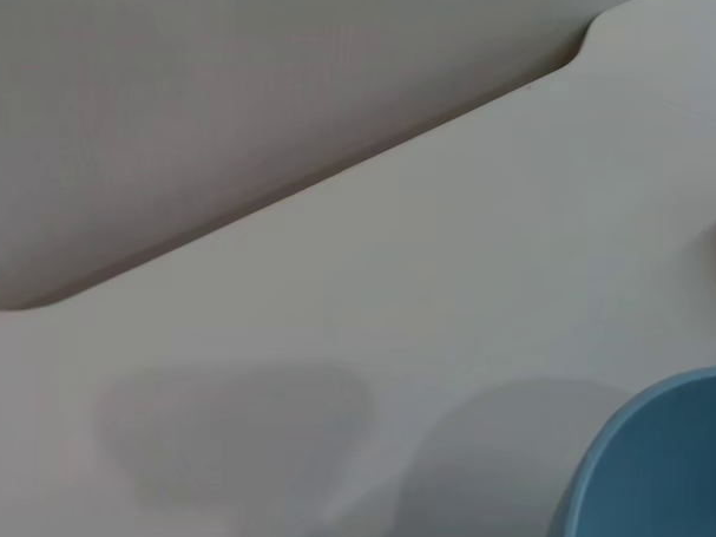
Which is closer to where the photo was taken from, the spot at (549,471) or the spot at (334,214)?
the spot at (549,471)
Determine whether the spot at (164,231) is positioned at a distance of less than 20 cm from the camera.
No
distance the spot at (530,48) and the spot at (559,248)
I need it in cm. Round it.
14 cm
How far is it from the spot at (299,235) over to the spot at (164,231)? I need it in cm. Round it.
Approximately 7 cm.
Distance from camera to the spot at (530,48): does it exceed 30 cm?
Yes
